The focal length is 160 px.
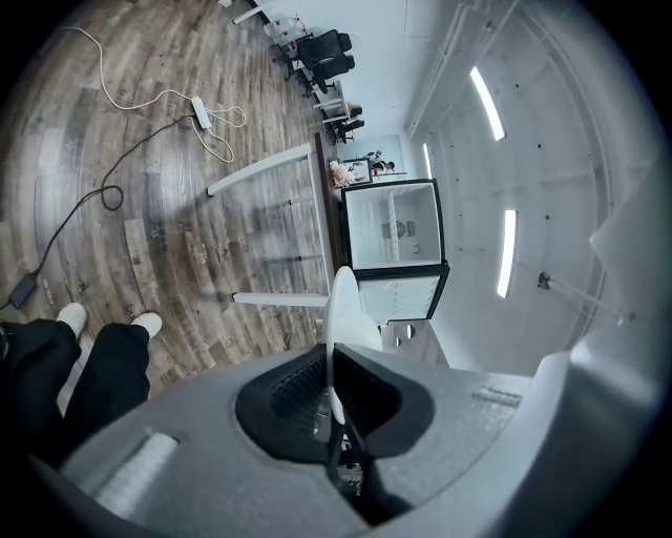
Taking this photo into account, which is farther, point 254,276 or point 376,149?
point 376,149

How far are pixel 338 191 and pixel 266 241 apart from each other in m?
0.880

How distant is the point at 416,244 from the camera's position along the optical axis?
34.06 inches

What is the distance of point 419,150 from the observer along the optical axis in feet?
13.867

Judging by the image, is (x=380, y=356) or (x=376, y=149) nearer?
(x=380, y=356)

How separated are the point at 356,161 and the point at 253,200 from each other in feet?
2.910

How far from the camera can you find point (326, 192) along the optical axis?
23.91 inches

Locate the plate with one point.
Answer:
(341,304)

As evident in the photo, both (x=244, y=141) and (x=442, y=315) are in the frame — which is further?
(x=442, y=315)

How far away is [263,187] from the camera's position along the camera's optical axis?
1.299 meters

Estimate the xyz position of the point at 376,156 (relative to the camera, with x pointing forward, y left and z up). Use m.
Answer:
(4.620, -1.415, 3.787)

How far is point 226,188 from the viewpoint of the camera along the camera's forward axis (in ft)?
2.475

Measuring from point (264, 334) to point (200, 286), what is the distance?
0.704 meters

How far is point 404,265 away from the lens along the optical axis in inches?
27.55

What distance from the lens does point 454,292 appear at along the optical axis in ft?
13.606

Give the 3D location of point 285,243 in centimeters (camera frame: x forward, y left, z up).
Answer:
(166.7, 53.7, 26.9)

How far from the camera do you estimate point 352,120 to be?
367.2 centimetres

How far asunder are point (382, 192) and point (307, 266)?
1.610m
